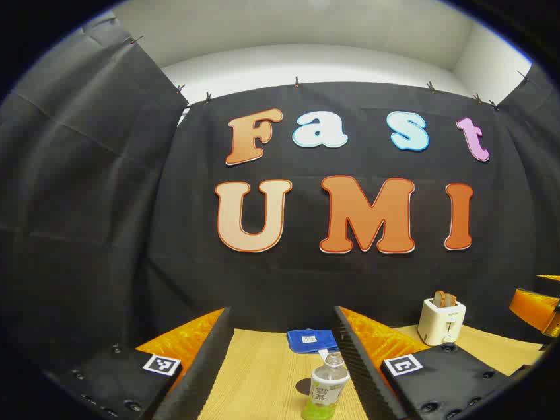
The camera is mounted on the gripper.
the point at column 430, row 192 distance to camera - 67 centimeters
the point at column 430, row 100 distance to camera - 77 centimeters
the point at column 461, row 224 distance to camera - 59 centimeters
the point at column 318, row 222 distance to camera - 72 centimeters
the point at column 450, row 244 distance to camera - 60 centimeters
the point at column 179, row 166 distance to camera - 90 centimeters
